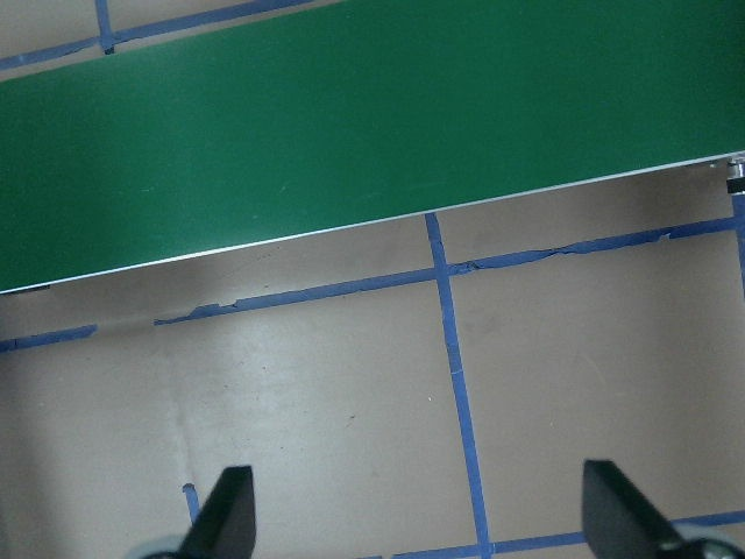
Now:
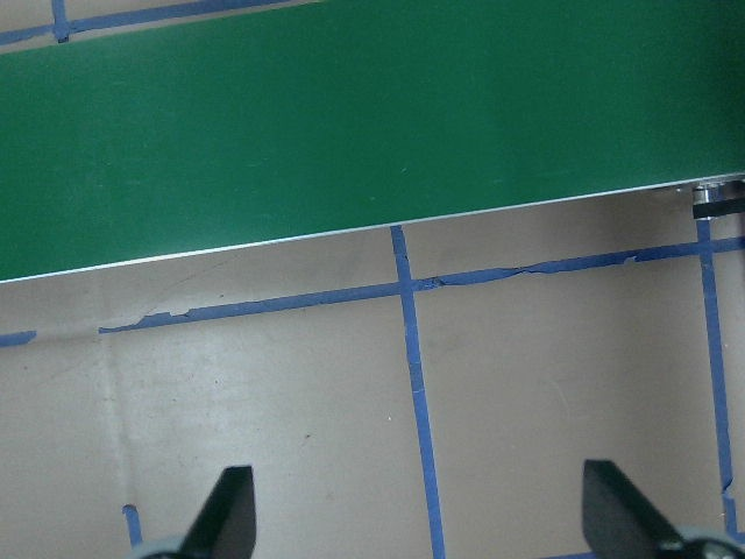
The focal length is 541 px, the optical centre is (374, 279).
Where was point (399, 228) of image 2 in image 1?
[433, 215]
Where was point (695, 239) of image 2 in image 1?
[731, 214]
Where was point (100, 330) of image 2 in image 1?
[155, 322]
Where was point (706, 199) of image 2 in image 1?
[740, 174]
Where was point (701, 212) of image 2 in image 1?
[736, 187]
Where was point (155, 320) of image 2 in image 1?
[205, 311]
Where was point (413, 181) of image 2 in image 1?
[446, 169]
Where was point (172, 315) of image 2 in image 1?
[221, 305]
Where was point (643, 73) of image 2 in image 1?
[672, 51]
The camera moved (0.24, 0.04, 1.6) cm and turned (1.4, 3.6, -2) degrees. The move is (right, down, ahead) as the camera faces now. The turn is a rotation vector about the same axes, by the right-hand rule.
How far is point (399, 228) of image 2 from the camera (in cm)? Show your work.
Match in image 1: (433, 215)
Lens distortion: small
Without the rotation = (433, 215) rotated by (-1.4, -3.6, 2) degrees = (401, 230)
Shift in x = 401 − 399 = 2 px, too small to triangulate
Depth ≈ 42.8 cm
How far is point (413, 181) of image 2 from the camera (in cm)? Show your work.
Match in image 1: (446, 169)
Lens distortion: small
Without the rotation = (446, 169) rotated by (-1.4, -3.6, 2) degrees = (415, 185)
Shift in y = 185 − 181 = 4 px, too small to triangulate
Depth ≈ 35.6 cm
